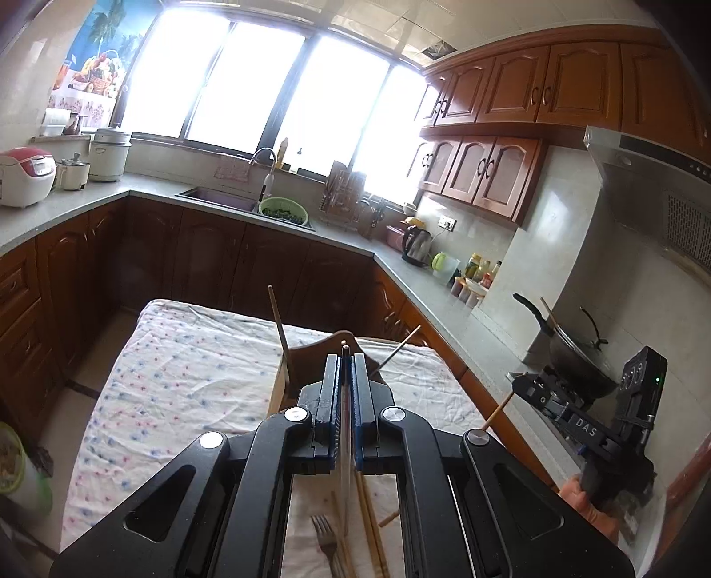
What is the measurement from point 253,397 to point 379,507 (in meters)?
0.27

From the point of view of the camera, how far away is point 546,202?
852 millimetres

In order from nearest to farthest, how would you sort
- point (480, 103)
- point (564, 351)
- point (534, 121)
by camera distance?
point (564, 351) → point (534, 121) → point (480, 103)

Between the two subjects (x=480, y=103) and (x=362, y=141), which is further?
(x=362, y=141)

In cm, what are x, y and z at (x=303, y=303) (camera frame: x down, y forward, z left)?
(6.7, 156.6, 22.2)

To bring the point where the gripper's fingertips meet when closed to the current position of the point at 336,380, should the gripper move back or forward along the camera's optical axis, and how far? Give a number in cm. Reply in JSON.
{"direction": "back", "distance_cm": 2.8}

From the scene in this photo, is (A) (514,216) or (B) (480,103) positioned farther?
(B) (480,103)

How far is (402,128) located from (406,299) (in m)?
1.58

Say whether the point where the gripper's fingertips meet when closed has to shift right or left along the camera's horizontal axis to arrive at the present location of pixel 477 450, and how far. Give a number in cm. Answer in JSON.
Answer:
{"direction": "right", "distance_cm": 3.7}

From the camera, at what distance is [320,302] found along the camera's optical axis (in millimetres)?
1583

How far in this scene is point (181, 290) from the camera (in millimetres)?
1369

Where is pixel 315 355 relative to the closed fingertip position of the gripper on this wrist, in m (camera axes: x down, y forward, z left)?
(0.048, 0.220, 0.035)

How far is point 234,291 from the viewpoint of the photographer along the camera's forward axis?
1.45 m

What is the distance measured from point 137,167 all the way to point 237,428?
6.684ft

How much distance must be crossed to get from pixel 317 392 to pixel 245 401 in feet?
1.21

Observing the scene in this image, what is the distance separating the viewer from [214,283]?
4.596 ft

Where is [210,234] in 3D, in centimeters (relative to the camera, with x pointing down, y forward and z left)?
(-29.5, 127.2, 67.4)

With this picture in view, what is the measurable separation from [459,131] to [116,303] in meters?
2.29

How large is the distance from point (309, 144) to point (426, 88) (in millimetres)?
1019

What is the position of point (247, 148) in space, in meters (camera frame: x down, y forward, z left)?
(-1.064, 1.762, 0.702)

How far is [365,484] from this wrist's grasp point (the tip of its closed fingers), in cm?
32.0

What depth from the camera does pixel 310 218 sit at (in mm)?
1713

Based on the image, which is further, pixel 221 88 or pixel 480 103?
pixel 221 88

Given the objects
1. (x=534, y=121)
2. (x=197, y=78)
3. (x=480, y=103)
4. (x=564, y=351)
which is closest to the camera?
(x=564, y=351)

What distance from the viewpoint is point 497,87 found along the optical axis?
0.94 metres

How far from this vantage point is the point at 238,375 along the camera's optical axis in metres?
0.45

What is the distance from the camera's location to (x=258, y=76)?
1.51m
